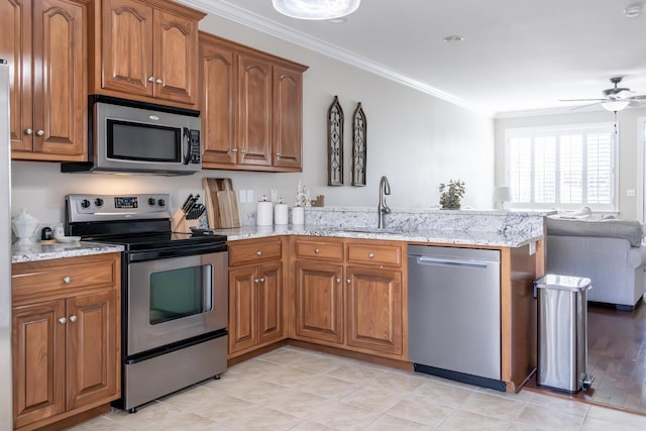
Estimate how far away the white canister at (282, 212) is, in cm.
436.3
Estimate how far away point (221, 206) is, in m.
4.023
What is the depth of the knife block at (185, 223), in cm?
359.8
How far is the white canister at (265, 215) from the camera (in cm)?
430.9
